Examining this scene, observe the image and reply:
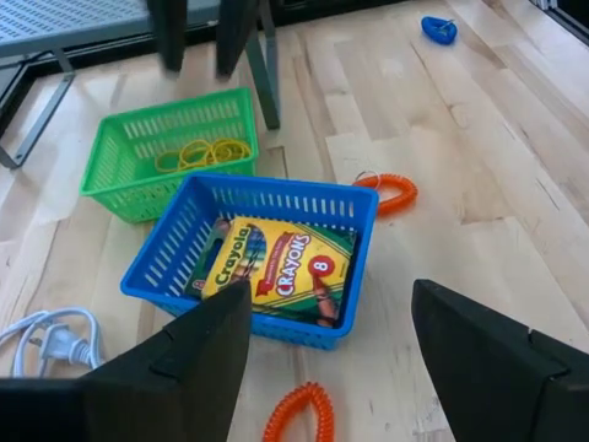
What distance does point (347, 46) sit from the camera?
0.530 m

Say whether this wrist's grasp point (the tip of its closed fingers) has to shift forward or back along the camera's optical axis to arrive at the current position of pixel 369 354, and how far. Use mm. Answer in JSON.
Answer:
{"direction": "forward", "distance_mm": 152}

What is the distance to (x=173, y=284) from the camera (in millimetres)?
293

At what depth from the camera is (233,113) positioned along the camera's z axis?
404 mm

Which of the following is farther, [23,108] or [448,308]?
[23,108]

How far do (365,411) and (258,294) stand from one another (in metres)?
0.098

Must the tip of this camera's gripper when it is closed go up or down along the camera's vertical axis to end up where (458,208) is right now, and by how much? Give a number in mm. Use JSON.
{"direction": "up", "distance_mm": 31}

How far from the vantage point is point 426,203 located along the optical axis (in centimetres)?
33.7

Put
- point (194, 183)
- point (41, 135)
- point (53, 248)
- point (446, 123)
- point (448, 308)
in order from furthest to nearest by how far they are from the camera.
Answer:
point (41, 135) → point (446, 123) → point (53, 248) → point (194, 183) → point (448, 308)

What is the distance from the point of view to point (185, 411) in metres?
0.060

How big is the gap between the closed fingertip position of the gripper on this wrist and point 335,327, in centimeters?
14.8

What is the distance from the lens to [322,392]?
0.801ft

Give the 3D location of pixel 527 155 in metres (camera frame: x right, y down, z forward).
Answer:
(0.211, -0.059, 0.356)

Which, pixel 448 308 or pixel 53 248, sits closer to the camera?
pixel 448 308

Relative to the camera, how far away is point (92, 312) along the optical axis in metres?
0.316

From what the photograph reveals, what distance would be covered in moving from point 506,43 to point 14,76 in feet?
2.229

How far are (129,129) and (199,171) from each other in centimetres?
13.6

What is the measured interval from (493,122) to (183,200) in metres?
0.307

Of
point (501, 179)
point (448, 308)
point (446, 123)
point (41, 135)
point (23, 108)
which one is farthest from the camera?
point (23, 108)

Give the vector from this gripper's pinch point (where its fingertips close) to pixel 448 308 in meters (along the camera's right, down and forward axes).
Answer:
(0.023, -0.001, -0.023)

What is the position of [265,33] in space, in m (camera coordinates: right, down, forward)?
(-0.041, -0.265, 0.563)

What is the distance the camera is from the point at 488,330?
7.4cm

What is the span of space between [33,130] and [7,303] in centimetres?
27.1

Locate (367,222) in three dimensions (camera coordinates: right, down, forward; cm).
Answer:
(4.8, 0.1, 26.0)

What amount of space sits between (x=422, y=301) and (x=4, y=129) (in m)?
0.605

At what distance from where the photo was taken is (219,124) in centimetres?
40.9

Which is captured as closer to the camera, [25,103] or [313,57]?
[313,57]
